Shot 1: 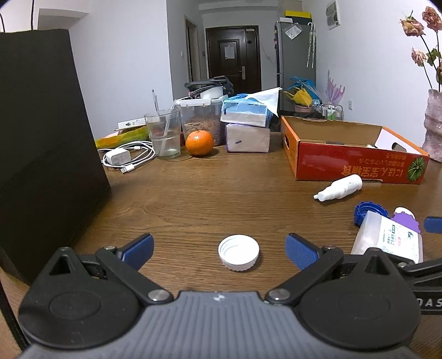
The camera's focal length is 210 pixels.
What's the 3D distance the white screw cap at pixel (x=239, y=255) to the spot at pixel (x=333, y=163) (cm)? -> About 24.1 cm.
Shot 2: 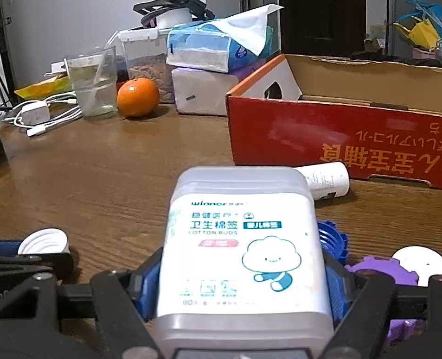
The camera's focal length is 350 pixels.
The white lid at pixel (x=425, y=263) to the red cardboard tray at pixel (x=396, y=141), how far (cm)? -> 11.8 cm
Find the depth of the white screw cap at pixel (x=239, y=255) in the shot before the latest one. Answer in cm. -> It's roughly 19.9 cm from the lens.
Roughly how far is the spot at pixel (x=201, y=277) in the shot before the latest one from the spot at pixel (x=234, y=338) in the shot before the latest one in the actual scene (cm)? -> Around 16.5 cm.
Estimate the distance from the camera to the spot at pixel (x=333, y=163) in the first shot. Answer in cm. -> Estimated at 32.0 cm.
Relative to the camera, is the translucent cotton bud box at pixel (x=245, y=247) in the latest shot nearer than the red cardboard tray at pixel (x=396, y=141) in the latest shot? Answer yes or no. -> yes
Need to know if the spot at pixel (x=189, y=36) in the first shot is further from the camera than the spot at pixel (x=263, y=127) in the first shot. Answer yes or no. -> yes
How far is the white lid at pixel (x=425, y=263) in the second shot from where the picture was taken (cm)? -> Close to 18.8 cm.
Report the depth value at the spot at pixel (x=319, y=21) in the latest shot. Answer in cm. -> Looks like 417.3 cm.
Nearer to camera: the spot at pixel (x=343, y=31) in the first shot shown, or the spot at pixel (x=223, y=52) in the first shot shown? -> Looks like the spot at pixel (x=343, y=31) in the first shot shown.
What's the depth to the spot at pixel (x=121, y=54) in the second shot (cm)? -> I'd estimate 53.9 cm.
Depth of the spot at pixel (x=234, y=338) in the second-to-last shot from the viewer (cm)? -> The depth is 4.1 cm.
